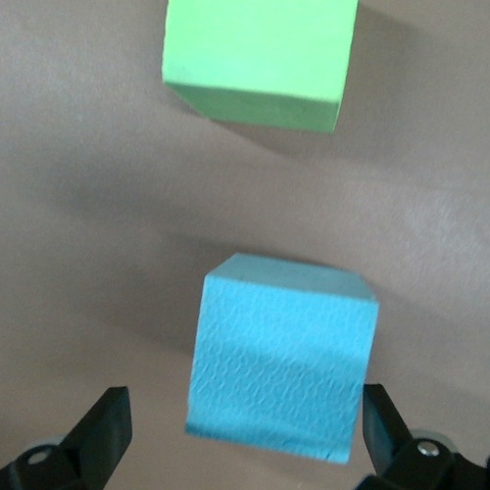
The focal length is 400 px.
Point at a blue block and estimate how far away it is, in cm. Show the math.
Location: (286, 332)
Edges: (197, 338), (365, 371)
Apparent span = sqrt((365 - 197)**2 + (371 - 338)**2) = 171 px
Real span ~ 5.7 cm
Distance from the camera = focal length * real span / apparent span = 400 * 5.7 / 171 = 13.3 cm
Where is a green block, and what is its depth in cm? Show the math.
Location: (252, 61)
Edges: (163, 49), (347, 66)
Apparent span = sqrt((347 - 163)**2 + (66 - 49)**2) = 185 px
Real span ~ 5.6 cm
Distance from the camera = focal length * real span / apparent span = 400 * 5.6 / 185 = 12.1 cm
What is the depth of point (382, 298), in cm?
18.9
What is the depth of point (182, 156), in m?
0.188
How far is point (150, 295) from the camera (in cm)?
19.7
